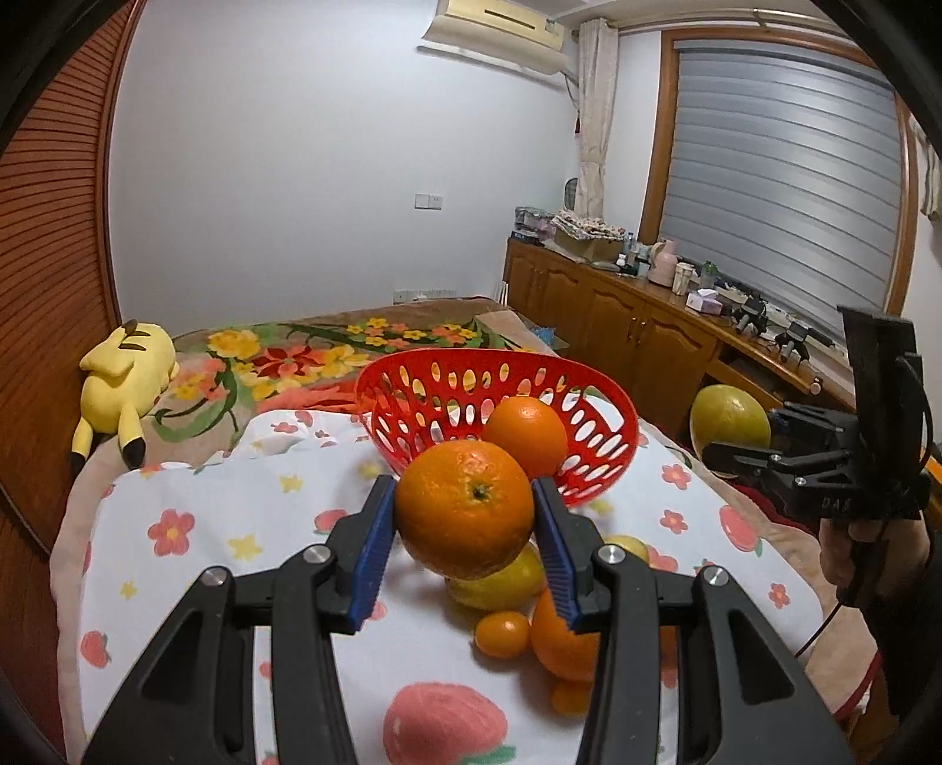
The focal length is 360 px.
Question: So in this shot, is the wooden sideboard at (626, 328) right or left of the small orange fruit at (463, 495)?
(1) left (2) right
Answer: (2) right

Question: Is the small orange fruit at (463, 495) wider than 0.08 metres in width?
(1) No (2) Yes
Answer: (1) No

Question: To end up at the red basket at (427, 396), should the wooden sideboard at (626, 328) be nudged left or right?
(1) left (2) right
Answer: (1) left

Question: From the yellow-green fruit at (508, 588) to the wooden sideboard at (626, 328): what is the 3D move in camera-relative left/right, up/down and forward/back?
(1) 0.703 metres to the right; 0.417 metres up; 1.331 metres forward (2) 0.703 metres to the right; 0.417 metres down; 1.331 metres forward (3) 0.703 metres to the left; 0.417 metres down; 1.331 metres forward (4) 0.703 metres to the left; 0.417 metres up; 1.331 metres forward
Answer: (1) 0.703 metres to the right; 0.417 metres up; 1.331 metres forward

